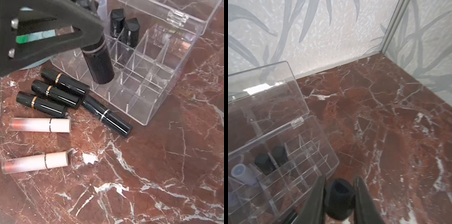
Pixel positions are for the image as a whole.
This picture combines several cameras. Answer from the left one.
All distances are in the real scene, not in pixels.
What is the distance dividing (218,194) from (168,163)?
5.9 cm

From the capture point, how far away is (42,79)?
37.0 centimetres

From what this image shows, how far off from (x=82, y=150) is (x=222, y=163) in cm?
17.1

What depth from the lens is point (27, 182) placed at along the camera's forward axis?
313 mm

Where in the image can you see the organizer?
(144, 91)

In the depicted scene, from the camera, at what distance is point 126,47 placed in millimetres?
337

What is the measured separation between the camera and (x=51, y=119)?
1.078 ft

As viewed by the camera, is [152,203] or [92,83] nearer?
[152,203]

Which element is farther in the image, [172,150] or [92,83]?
[92,83]

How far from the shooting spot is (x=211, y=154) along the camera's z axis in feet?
1.095

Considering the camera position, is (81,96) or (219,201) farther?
(81,96)

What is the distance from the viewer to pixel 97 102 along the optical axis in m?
0.339

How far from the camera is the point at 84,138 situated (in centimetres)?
33.7

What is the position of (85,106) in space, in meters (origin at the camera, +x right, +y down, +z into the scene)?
(-0.040, -0.008, 0.340)

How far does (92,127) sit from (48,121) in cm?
6.4

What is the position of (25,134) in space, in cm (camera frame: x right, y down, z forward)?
(-13.1, 3.2, 33.7)

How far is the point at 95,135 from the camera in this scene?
339 millimetres

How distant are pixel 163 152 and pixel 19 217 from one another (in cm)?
20.4
